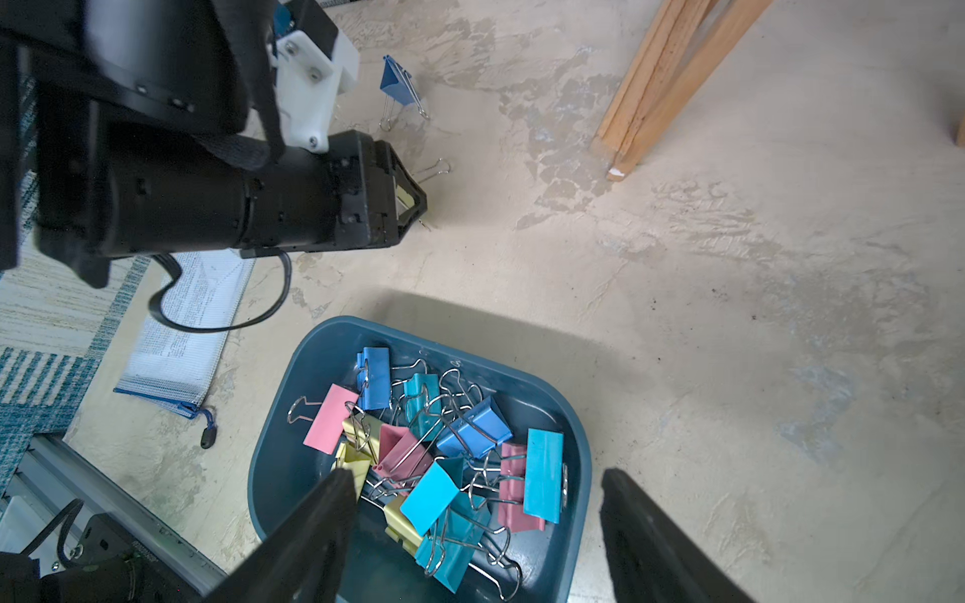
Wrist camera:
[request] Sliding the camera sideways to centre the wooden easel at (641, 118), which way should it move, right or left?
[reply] Right
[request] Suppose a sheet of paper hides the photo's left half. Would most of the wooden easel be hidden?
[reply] No
